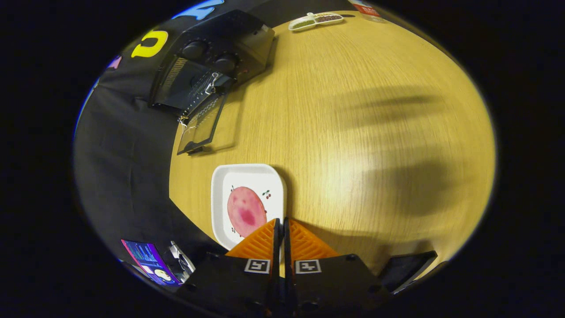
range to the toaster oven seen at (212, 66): 5.9 in
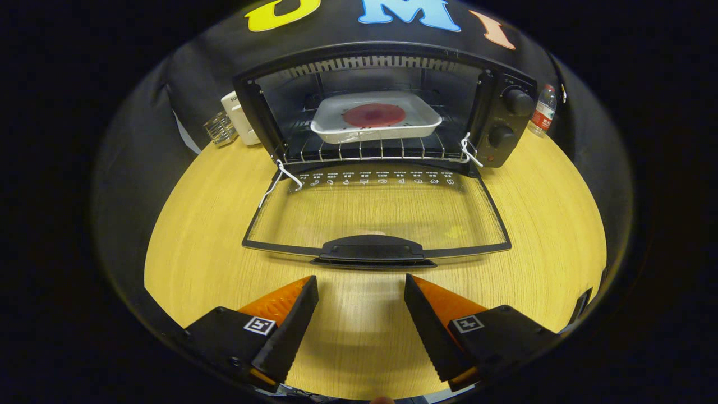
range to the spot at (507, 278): 5.8 in
